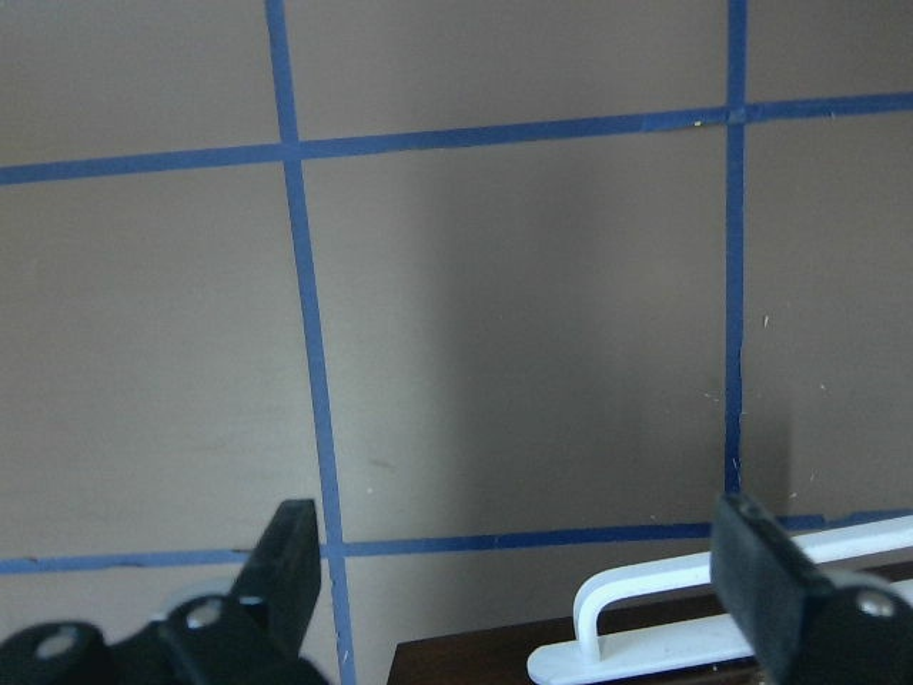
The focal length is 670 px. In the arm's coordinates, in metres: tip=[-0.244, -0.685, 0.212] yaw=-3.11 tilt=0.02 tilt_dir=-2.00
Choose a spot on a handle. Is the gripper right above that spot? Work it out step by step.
Handle: pixel (713, 628)
Where the gripper would land: (493, 334)
Error right in the picture ~ 0.085 m
Error up in the picture ~ -0.098 m
Picture right, in the arm's axes = (cos(yaw), sin(yaw)) = (cos(-3.11), sin(-3.11)) = (-1.000, -0.032)
Picture up, in the arm's axes = (-sin(yaw), cos(yaw)) = (0.032, -1.000)
Move = error right * picture right + error up * picture up = 0.085 * (-1.000, -0.032) + (-0.098) * (0.032, -1.000) = (-0.088, 0.095) m
Goal = tip + move = (-0.244, -0.685) + (-0.088, 0.095) = (-0.332, -0.590) m
Distance to move = sqrt((-0.088)**2 + 0.095**2) = 0.129 m
Lined up (within 0.02 m)? 0.129 >= 0.02, so no
